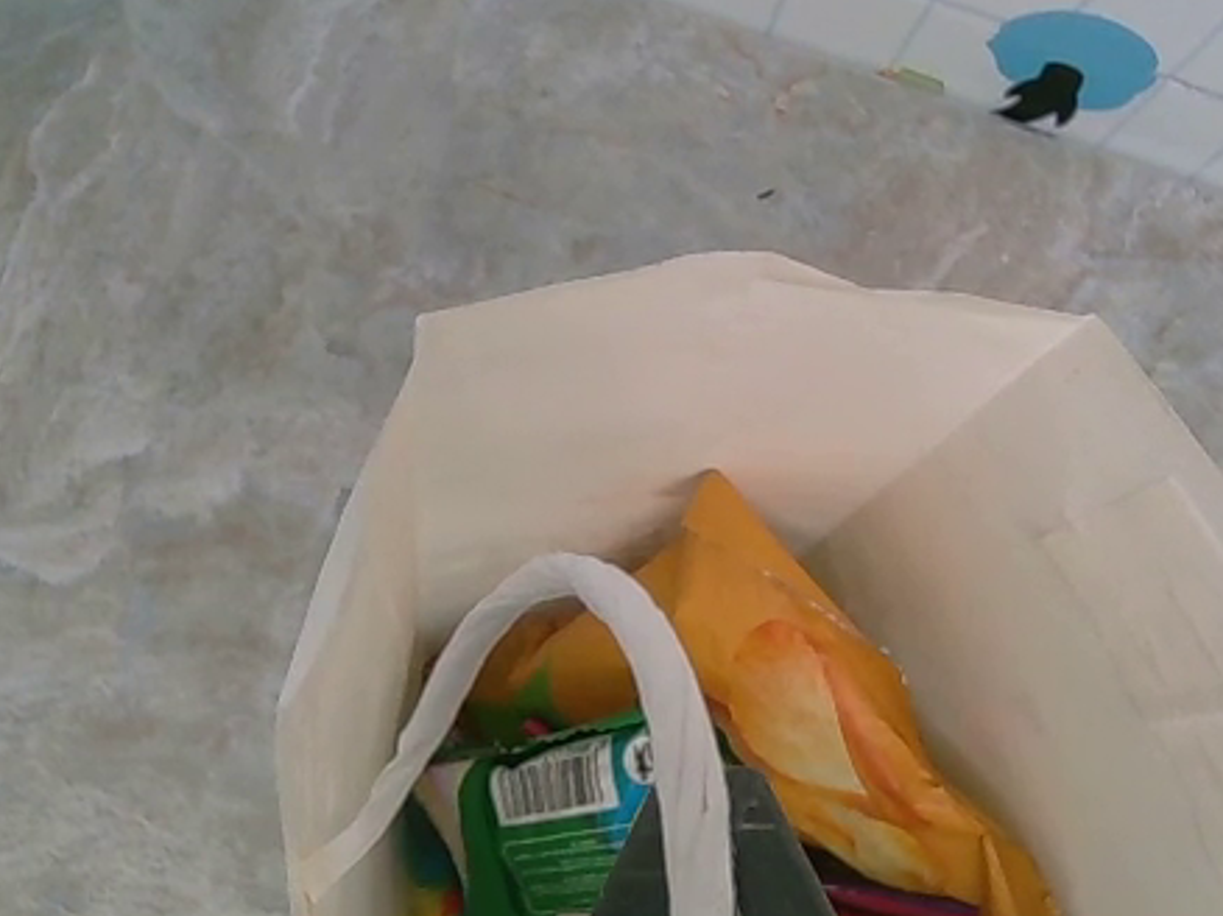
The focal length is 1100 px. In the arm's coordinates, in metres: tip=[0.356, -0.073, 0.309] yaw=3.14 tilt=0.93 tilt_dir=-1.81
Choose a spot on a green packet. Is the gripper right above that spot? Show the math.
Green packet: at (515, 833)
Spot straight below the gripper: (470, 898)
Offset right in the image ≈ 0.009 m
Offset up in the image ≈ 0.015 m
Image right, in the arm's axes = (cos(yaw), sin(yaw)) = (cos(3.14), sin(3.14)) = (-1.000, 0.002)
Image up, in the arm's axes = (-sin(yaw), cos(yaw)) = (-0.002, -1.000)
Move = offset right × image right + offset up × image up = 0.009 × (-1.000, 0.002) + 0.015 × (-0.002, -1.000) = (-0.009, -0.015) m
Goal = tip + move = (0.356, -0.073) + (-0.009, -0.015) = (0.347, -0.088) m
Distance to move = √((-0.009)² + (-0.015)²) = 0.017 m
Lined up (within 0.02 m)? 0.017 < 0.02, so yes
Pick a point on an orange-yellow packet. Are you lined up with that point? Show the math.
Orange-yellow packet: at (813, 707)
Spot straight below the gripper: (470, 898)
Offset right in the image ≈ 0.067 m
Offset up in the image ≈ 0.038 m
Image right, in the arm's axes = (cos(yaw), sin(yaw)) = (cos(3.14), sin(3.14)) = (-1.000, 0.002)
Image up, in the arm's axes = (-sin(yaw), cos(yaw)) = (-0.002, -1.000)
Move = offset right × image right + offset up × image up = 0.067 × (-1.000, 0.002) + 0.038 × (-0.002, -1.000) = (-0.067, -0.038) m
Goal = tip + move = (0.356, -0.073) + (-0.067, -0.038) = (0.289, -0.111) m
Distance to move = √((-0.067)² + (-0.038)²) = 0.077 m
Lined up (within 0.02 m)? 0.077 ≥ 0.02, so no
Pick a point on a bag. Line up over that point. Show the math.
Bag: at (1135, 688)
Spot straight below the gripper: (470, 898)
Offset right in the image ≈ 0.105 m
Offset up in the image ≈ 0.032 m
Image right, in the arm's axes = (cos(yaw), sin(yaw)) = (cos(3.14), sin(3.14)) = (-1.000, 0.002)
Image up, in the arm's axes = (-sin(yaw), cos(yaw)) = (-0.002, -1.000)
Move = offset right × image right + offset up × image up = 0.105 × (-1.000, 0.002) + 0.032 × (-0.002, -1.000) = (-0.105, -0.032) m
Goal = tip + move = (0.356, -0.073) + (-0.105, -0.032) = (0.251, -0.105) m
Distance to move = √((-0.105)² + (-0.032)²) = 0.110 m
Lined up already (within 0.02 m)? 0.110 ≥ 0.02, so no
